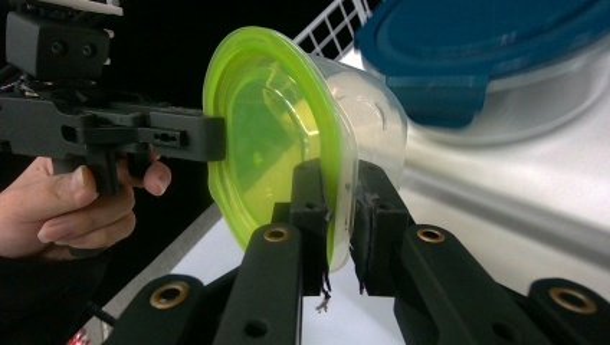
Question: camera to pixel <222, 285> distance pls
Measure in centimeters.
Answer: 6.5 centimeters.

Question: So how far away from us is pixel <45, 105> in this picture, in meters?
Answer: 0.153 meters.

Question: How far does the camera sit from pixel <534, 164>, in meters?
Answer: 0.172 meters.

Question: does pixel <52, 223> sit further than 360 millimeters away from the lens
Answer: Nope.

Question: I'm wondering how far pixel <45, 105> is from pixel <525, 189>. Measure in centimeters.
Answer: 25.0 centimeters.

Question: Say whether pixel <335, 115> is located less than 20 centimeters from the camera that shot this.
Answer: Yep.

